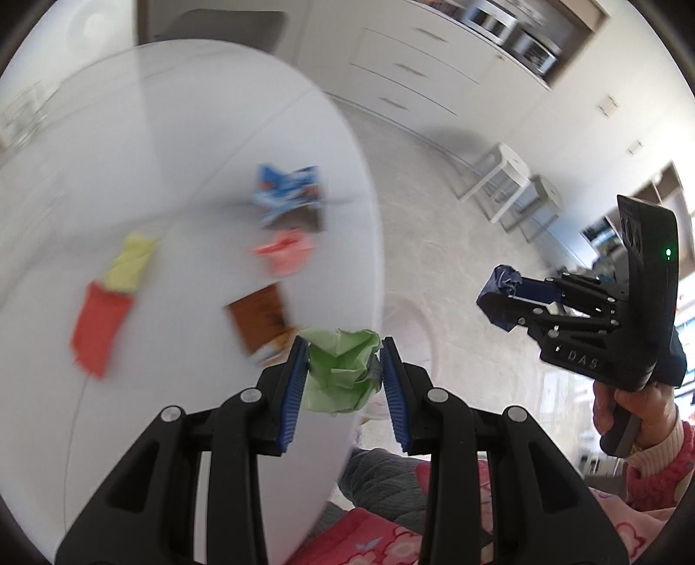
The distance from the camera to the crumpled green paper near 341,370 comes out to 10.8 cm.
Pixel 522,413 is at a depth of 6.2 cm.
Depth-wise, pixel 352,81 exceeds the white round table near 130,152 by 117.5 cm.
